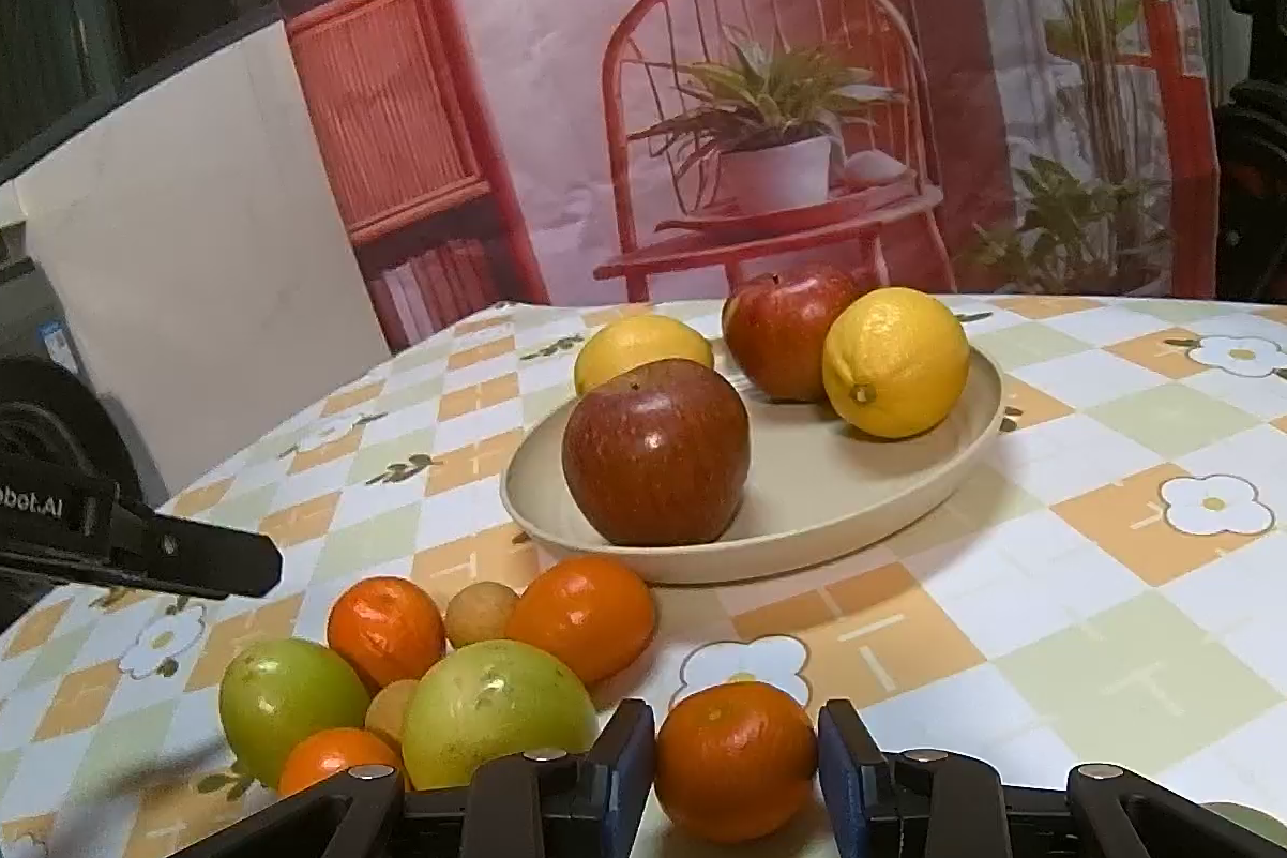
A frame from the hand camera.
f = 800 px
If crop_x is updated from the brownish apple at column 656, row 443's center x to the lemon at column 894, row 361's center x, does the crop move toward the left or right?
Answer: right
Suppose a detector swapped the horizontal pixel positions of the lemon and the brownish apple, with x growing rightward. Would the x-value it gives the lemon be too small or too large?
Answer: too small
